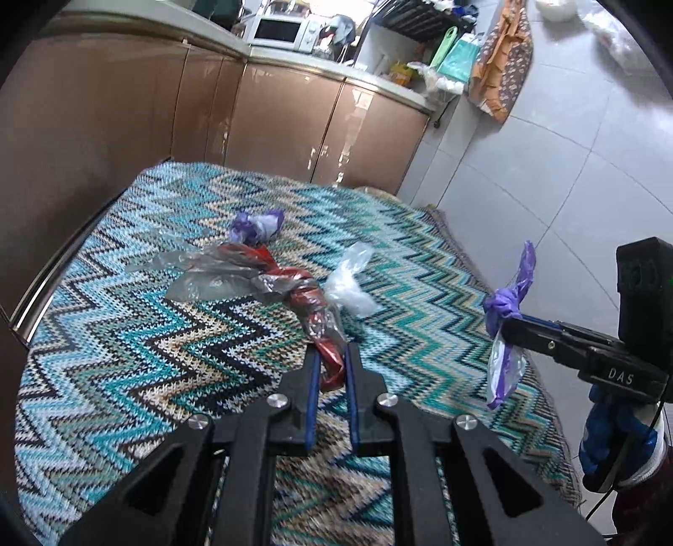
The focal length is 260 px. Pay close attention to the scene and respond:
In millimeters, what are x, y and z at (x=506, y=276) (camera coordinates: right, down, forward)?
(588, -21, 732)

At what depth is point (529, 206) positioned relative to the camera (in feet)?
2.110

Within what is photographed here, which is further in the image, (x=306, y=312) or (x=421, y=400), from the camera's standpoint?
(x=421, y=400)

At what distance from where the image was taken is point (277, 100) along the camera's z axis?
931 millimetres

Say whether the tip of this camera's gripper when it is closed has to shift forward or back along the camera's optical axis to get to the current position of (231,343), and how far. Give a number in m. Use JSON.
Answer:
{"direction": "forward", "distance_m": 0.058}

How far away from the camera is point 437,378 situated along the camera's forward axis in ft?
0.737

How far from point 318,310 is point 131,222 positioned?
0.927 feet

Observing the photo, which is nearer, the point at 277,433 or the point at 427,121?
the point at 277,433

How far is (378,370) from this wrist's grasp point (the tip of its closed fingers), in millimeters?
102

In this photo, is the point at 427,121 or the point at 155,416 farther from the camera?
the point at 427,121

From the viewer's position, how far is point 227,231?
0.288 m

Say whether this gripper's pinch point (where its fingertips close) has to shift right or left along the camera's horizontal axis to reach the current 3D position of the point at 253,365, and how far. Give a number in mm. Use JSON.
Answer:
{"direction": "left", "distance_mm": 60}

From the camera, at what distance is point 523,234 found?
668 mm

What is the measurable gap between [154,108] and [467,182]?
1148 millimetres

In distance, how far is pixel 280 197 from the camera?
384 millimetres

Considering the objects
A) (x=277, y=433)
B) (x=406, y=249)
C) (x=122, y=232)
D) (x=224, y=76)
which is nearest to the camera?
(x=277, y=433)

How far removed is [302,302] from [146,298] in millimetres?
162

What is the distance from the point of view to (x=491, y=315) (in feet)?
0.536

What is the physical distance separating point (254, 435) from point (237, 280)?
0.265ft

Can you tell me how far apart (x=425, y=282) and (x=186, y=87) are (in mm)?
716

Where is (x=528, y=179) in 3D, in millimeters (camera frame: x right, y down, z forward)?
(668, -351, 643)

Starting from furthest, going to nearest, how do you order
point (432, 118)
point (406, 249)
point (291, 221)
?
point (432, 118)
point (406, 249)
point (291, 221)

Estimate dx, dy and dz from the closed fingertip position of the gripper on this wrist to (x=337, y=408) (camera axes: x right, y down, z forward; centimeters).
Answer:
(0.4, 5.9, 4.7)

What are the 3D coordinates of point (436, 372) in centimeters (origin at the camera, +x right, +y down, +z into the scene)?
(10.2, 8.8, 23.0)

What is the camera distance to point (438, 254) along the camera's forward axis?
41.8 centimetres

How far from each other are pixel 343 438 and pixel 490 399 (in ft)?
0.339

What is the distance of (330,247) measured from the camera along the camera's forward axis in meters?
0.329
